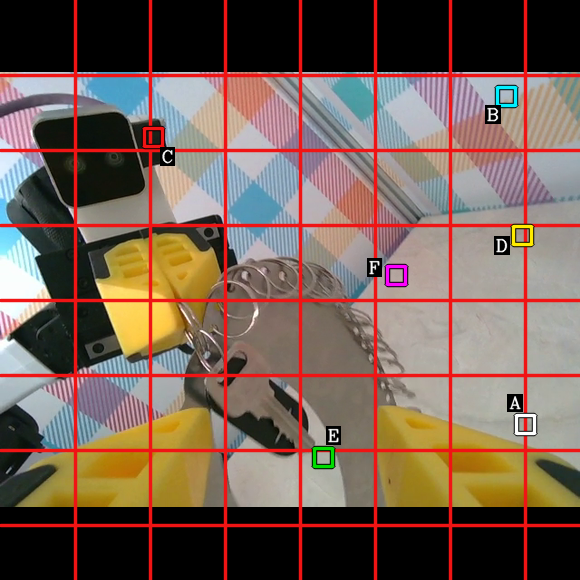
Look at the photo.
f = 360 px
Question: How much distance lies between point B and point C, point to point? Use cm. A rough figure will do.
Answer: 48 cm.

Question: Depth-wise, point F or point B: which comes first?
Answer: Point B.

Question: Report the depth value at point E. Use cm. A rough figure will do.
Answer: 54 cm.

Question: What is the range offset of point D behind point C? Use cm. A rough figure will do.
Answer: 34 cm.

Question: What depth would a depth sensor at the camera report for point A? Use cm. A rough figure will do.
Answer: 34 cm.

